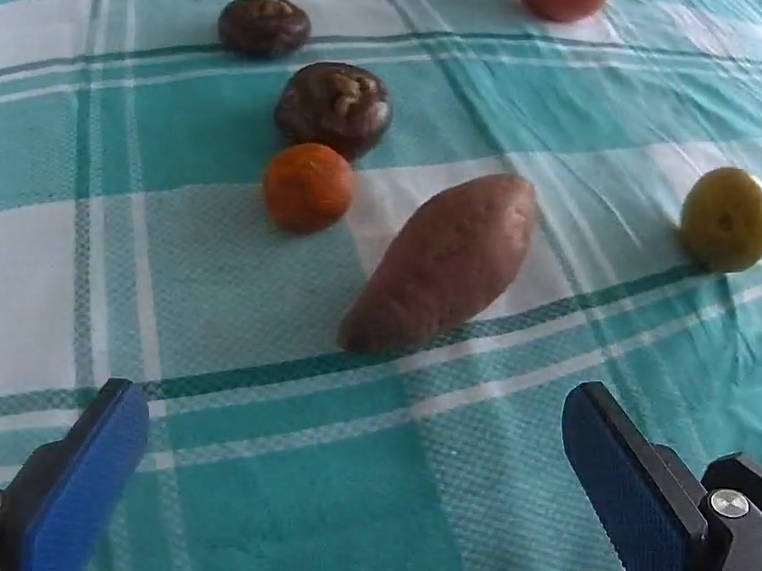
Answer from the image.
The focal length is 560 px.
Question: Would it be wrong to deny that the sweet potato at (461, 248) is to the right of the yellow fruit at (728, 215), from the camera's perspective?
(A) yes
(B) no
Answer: (B) no

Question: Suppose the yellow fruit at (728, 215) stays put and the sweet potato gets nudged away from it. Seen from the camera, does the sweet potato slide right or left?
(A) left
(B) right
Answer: (A) left

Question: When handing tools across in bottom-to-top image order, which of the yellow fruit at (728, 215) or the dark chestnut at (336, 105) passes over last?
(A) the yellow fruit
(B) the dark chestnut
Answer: (B) the dark chestnut

